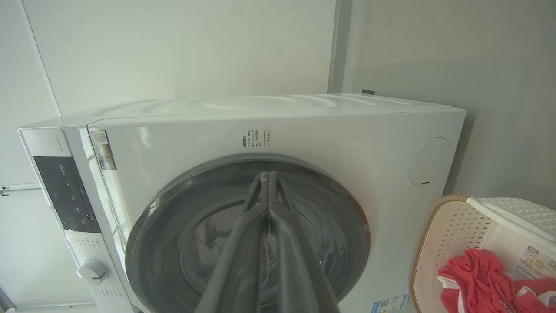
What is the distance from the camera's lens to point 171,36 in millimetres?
750

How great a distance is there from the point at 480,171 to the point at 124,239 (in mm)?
716

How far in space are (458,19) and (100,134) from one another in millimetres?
714

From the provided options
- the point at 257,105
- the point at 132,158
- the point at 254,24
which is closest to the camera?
the point at 132,158

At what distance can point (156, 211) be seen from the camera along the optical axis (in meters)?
0.36

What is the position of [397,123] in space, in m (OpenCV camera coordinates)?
(0.218, -0.093, 0.393)

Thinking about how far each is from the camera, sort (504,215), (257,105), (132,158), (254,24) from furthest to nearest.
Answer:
(254,24) → (257,105) → (132,158) → (504,215)

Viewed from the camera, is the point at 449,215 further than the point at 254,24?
No

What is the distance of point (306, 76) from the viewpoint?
88.7 cm

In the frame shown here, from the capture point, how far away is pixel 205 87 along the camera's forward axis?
2.748 ft

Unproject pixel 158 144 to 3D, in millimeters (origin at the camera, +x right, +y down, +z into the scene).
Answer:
(-194, -47, 344)

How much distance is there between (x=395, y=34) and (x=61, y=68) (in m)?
1.13

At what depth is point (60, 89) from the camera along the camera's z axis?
75.0 centimetres

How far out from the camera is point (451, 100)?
465mm

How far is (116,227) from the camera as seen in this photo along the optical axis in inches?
15.45

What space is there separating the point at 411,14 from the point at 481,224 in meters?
0.55

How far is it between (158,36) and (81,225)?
676mm

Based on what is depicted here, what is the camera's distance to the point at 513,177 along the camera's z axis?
35.7cm

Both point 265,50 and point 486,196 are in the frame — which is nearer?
point 486,196

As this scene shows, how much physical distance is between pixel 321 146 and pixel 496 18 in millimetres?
392

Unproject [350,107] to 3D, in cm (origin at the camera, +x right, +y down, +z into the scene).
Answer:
(14.5, -13.3, 43.1)

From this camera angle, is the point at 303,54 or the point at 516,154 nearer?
the point at 516,154

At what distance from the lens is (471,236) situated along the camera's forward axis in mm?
406
